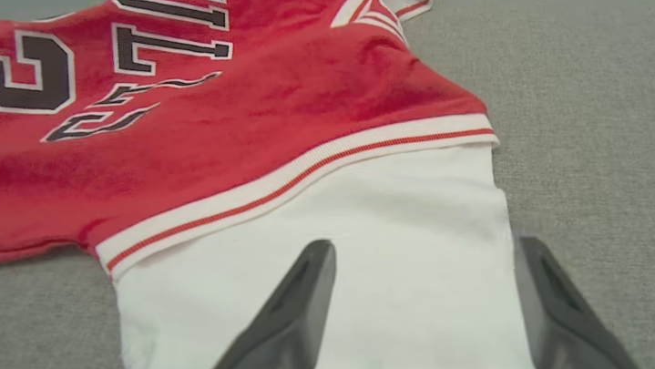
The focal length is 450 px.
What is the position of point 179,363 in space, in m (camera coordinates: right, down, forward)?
(-0.044, 0.054, 0.141)

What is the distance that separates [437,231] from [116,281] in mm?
115

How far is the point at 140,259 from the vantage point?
0.170m

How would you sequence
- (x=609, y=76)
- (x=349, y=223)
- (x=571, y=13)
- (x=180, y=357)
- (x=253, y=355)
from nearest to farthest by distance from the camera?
1. (x=253, y=355)
2. (x=180, y=357)
3. (x=349, y=223)
4. (x=609, y=76)
5. (x=571, y=13)

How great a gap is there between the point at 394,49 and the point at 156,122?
0.108 m

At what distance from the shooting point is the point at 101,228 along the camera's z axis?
7.29 inches

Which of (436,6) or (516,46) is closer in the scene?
(516,46)

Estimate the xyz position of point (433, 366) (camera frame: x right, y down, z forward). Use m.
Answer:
(0.032, 0.056, 0.132)

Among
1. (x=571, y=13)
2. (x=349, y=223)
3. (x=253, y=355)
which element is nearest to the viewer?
(x=253, y=355)

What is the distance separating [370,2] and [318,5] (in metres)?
0.033

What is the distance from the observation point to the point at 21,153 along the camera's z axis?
21.4 centimetres

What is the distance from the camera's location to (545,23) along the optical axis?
28.2 centimetres

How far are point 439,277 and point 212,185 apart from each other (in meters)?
0.098

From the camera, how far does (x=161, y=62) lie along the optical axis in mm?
272

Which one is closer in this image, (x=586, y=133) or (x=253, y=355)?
(x=253, y=355)

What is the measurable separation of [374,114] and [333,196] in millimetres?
46

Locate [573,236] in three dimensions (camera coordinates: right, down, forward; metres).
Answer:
(0.092, 0.019, 0.155)

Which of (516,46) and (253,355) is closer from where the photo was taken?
(253,355)

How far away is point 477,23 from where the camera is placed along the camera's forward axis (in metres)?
0.290

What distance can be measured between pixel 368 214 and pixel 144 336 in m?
0.084

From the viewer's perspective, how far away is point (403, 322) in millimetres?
143

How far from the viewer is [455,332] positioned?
0.137 meters

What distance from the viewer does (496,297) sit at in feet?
0.465
